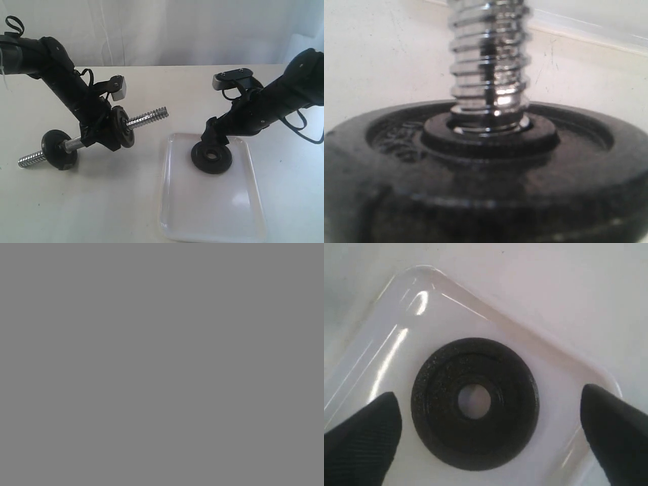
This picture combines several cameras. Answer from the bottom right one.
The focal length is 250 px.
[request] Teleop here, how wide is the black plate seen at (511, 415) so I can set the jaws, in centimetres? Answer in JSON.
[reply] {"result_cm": 9.2}
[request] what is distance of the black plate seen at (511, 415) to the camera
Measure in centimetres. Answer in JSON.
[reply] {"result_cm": 17.5}
